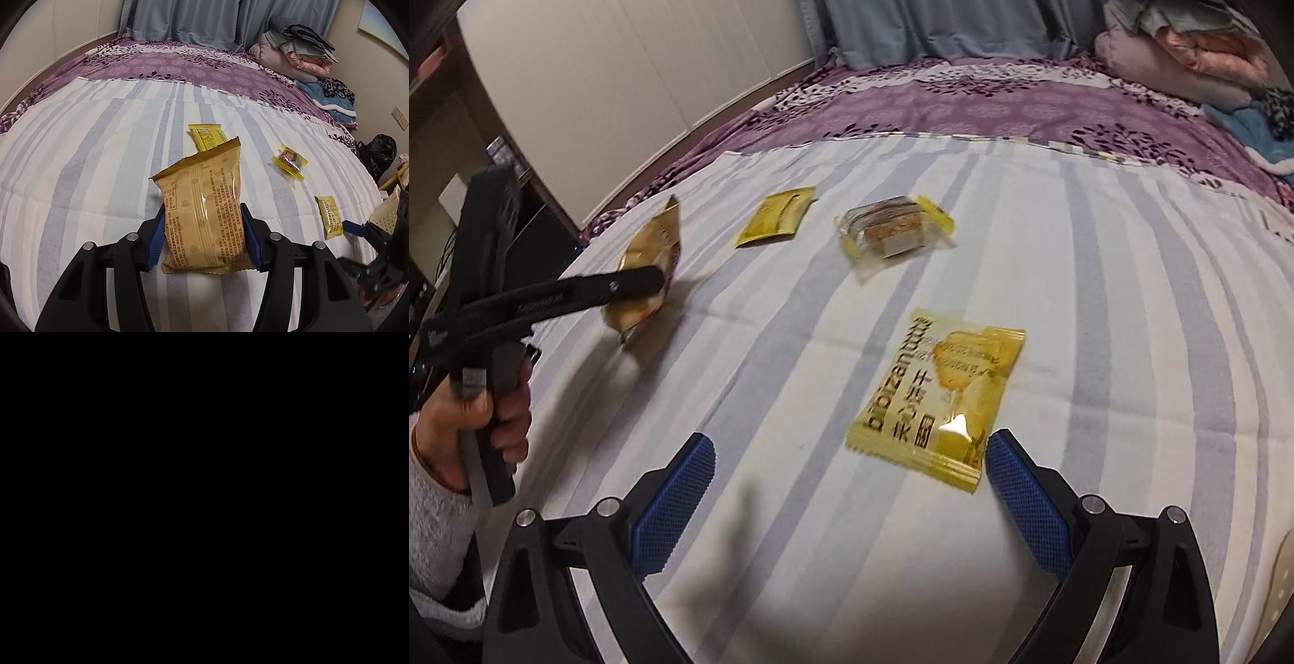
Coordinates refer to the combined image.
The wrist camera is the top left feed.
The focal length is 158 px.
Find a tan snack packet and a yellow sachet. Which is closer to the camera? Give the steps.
Tan snack packet: pixel (205, 217), depth ≈ 9.5 cm
Yellow sachet: pixel (208, 135), depth ≈ 22.3 cm
Compare the depths: 9.5 < 22.3
Answer: tan snack packet
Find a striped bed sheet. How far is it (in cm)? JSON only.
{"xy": [90, 158], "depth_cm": 16.7}
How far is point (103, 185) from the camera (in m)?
0.150
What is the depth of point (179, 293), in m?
0.102
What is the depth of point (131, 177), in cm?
16.6
